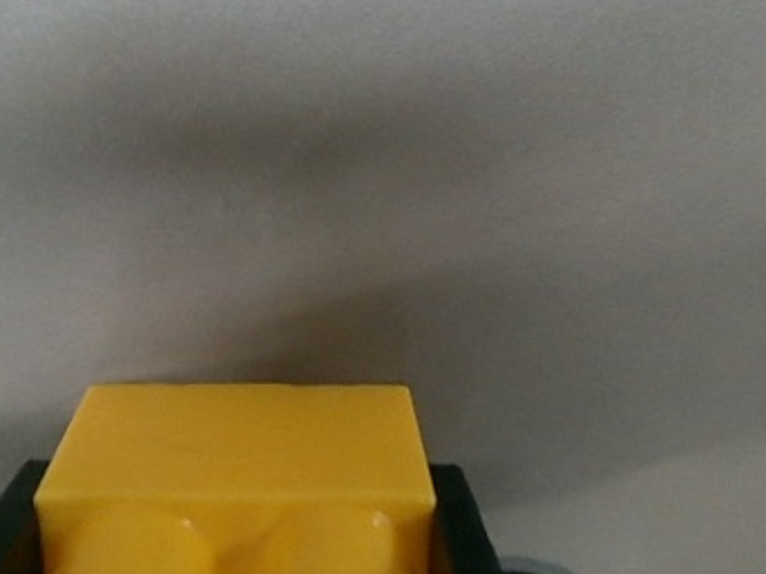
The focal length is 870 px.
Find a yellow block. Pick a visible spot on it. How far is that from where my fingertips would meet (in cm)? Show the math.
Where the fingertips would meet: pixel (242, 502), depth ≈ 16.4 cm
Yellow block: pixel (224, 521), depth ≈ 13.1 cm
Forward = object depth - fingertip depth = 13.1 - 16.4 = -3.3 cm
Right of the fingertips ≈ -0.1 cm
Down from the fingertips ≈ -0.9 cm
Distance = √(forward² + right² + down²) = √((-3.3)² + (-0.1)² + (-0.9)²) = 3.4 cm
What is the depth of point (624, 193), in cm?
15.7
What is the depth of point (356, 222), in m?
0.158
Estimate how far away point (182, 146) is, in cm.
15.5
